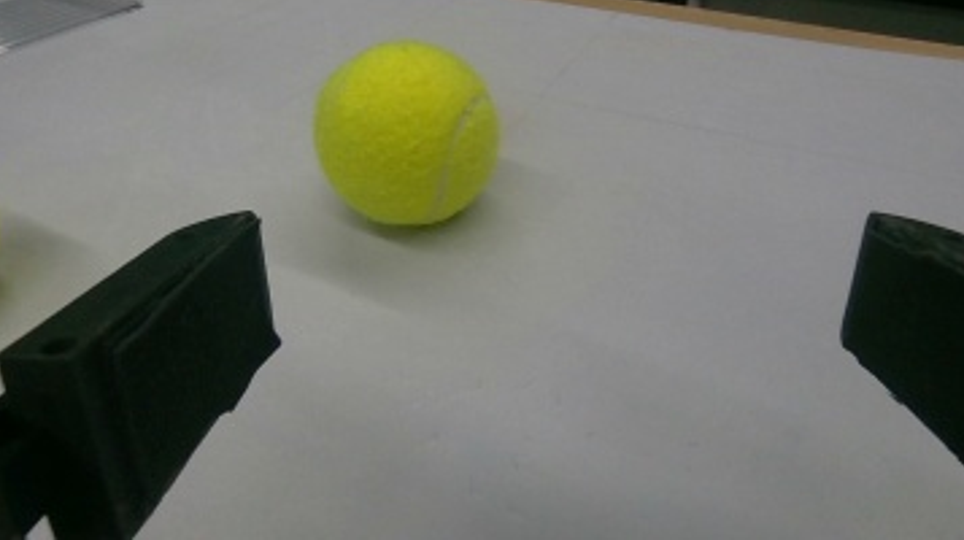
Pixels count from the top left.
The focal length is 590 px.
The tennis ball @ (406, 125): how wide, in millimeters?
In reality, the tennis ball @ (406, 125) is 62 mm wide.
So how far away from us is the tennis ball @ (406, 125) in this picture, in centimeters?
From the lens, the tennis ball @ (406, 125) is about 18.6 cm away.
